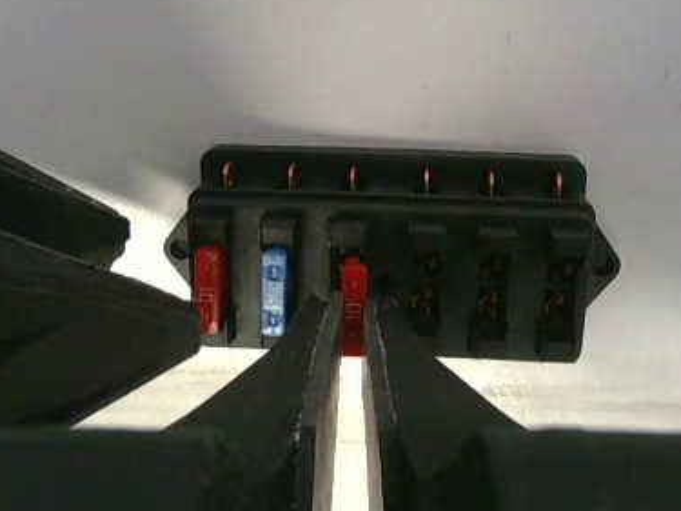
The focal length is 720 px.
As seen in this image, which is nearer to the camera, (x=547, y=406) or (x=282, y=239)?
(x=282, y=239)

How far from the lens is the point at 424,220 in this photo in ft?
0.508

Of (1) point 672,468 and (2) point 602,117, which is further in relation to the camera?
(2) point 602,117

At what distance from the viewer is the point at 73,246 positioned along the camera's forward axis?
0.163m

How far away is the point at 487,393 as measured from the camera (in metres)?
0.197

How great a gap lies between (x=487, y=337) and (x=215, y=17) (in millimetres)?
100

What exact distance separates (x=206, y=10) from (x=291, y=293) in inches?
2.86

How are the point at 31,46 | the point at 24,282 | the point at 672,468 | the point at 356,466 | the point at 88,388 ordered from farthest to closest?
the point at 356,466
the point at 31,46
the point at 88,388
the point at 24,282
the point at 672,468

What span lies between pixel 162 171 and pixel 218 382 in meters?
0.061

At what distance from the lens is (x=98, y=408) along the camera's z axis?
0.139 meters

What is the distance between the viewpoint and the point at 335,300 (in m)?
0.143

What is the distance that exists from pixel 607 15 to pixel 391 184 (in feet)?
0.215

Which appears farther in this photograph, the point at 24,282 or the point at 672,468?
the point at 24,282

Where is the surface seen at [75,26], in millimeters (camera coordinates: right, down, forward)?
(-66, -57, 177)

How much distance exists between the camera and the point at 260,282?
16.1 centimetres

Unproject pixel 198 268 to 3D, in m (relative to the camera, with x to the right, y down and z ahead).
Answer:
(-0.031, 0.003, 0.157)

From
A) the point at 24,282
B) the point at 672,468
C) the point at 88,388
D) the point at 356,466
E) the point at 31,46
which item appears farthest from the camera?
the point at 356,466

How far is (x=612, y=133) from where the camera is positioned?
172mm

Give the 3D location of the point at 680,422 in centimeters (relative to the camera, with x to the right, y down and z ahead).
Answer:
(9.4, 4.6, 19.5)

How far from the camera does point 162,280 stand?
7.73 inches

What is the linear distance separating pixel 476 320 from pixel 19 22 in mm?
134

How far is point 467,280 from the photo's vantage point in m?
0.157

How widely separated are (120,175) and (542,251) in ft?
0.357
